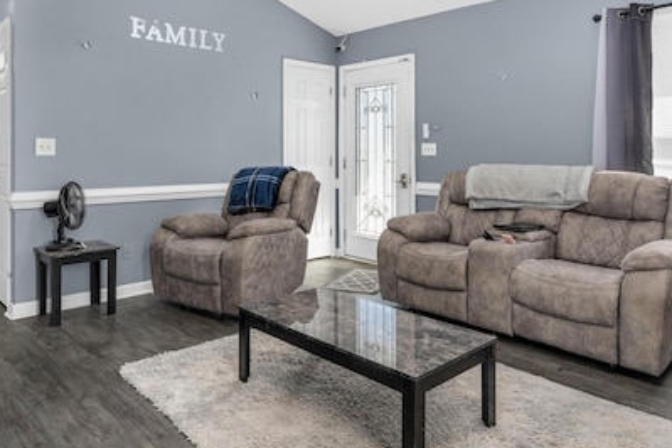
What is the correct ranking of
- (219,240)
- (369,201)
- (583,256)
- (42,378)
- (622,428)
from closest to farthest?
(622,428) → (42,378) → (583,256) → (219,240) → (369,201)

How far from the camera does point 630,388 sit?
8.75 feet

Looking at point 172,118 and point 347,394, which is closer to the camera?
point 347,394

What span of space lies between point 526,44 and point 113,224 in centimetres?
361

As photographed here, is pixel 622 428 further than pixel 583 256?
No

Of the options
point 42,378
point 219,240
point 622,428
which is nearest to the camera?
point 622,428

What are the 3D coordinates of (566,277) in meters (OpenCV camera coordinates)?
(1.29, 0.29, 2.99)

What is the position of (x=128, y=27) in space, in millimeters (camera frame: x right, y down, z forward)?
(-1628, -1549, 4087)

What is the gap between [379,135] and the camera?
18.0 ft

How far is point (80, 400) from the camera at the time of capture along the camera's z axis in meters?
2.55

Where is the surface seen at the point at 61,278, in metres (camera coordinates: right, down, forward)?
(-1.90, 0.37, 3.74)

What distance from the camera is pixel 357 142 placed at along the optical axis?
5700mm

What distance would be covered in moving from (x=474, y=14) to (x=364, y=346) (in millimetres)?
3531

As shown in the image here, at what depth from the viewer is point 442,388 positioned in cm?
261

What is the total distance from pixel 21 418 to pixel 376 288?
8.99 feet

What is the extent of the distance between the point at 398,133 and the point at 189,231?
2.33 meters

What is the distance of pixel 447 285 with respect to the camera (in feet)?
11.6

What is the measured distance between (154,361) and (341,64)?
388 cm

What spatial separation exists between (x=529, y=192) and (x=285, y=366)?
2130 mm

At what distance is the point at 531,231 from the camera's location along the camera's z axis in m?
3.54

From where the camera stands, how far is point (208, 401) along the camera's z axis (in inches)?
98.1

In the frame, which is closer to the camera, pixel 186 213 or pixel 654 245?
pixel 654 245

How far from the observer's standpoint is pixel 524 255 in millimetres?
3348
